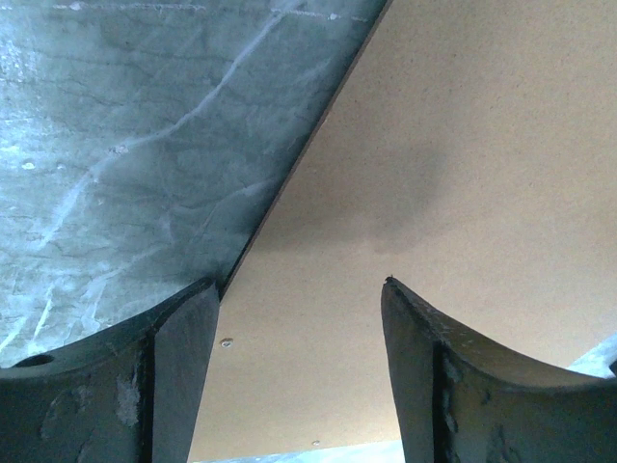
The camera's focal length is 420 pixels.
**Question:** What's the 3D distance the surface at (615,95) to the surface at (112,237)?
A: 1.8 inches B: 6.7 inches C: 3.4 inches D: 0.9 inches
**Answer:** B

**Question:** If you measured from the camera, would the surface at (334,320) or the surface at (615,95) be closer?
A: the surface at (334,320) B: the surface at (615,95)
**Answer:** B

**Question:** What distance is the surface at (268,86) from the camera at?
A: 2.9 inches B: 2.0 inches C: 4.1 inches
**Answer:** C

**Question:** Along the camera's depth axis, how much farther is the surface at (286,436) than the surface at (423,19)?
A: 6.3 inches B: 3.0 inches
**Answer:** A

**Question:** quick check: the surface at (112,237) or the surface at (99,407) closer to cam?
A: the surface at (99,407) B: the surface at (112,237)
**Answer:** A

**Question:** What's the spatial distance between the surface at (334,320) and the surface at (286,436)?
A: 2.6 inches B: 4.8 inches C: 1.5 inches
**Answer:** B

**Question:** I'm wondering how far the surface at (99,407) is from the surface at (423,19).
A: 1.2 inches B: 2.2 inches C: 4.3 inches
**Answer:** C

